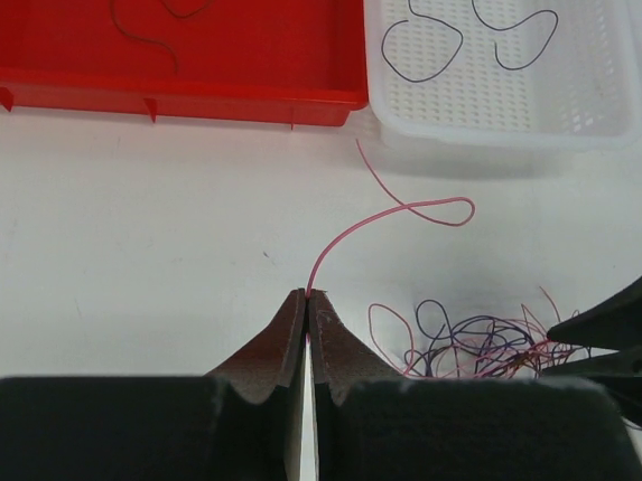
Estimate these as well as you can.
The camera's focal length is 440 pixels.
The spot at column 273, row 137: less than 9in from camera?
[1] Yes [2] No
[2]

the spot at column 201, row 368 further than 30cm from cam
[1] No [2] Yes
[2]

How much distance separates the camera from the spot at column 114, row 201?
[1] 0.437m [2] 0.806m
[1]

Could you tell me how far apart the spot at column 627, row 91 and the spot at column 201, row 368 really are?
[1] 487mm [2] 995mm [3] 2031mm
[1]

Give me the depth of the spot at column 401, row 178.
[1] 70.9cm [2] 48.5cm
[2]

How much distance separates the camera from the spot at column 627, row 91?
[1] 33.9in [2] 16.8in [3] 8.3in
[2]

